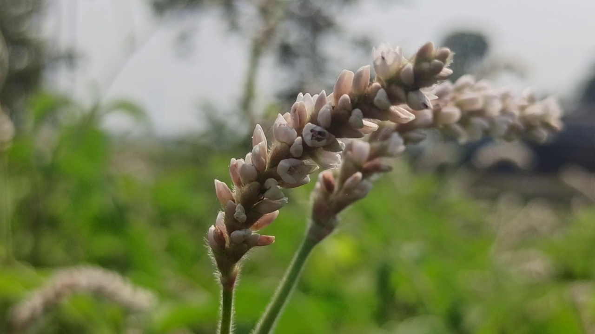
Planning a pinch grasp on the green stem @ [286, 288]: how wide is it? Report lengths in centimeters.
The real width of the green stem @ [286, 288] is roughly 0.2 cm.
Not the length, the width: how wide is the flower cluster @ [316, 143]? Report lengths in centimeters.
The flower cluster @ [316, 143] is roughly 0.9 cm across.
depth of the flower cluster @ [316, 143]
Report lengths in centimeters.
Looking through the camera, the flower cluster @ [316, 143] is about 10.2 cm away.
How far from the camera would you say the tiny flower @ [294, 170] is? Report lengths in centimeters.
By my estimate, the tiny flower @ [294, 170] is 10.4 cm from the camera.
